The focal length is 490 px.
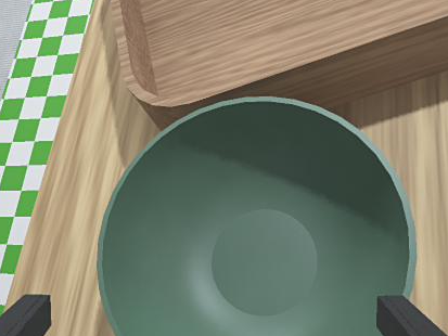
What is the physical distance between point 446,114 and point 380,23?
7.8 cm

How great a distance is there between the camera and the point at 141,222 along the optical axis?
0.278 metres

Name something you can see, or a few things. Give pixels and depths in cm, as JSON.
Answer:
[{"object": "bowl", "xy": [255, 255], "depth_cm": 28.5}]

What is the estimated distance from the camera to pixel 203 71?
348 mm

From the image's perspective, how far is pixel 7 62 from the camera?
4.688 ft

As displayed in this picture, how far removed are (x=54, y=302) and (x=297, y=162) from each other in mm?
174

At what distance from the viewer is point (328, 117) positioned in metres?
0.250

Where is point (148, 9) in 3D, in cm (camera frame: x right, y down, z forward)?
(-6.0, -12.6, 38.5)

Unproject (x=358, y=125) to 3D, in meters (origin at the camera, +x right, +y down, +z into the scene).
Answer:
(0.084, -0.027, 0.306)

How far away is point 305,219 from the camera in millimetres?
286

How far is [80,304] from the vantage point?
30.4 centimetres

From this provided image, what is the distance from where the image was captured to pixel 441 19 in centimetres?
26.0

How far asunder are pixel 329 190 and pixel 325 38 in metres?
0.116

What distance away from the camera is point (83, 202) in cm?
33.2
